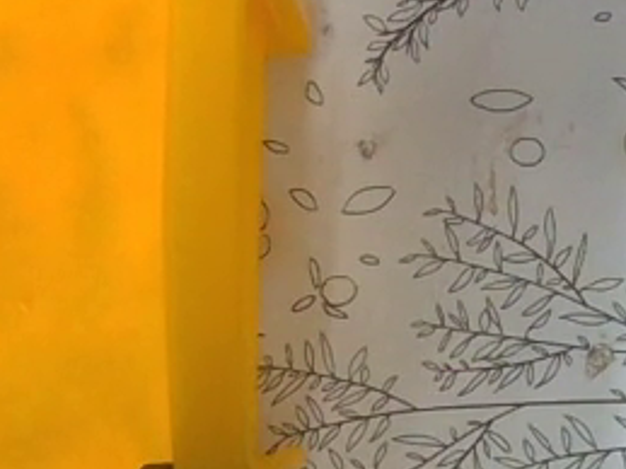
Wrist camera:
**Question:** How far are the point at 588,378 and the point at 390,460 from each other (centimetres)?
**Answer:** About 4.1cm apart.

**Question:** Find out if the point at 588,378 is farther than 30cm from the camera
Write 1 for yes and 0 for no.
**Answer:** 0

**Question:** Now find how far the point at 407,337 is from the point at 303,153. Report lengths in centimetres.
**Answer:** Looks like 4.2cm.

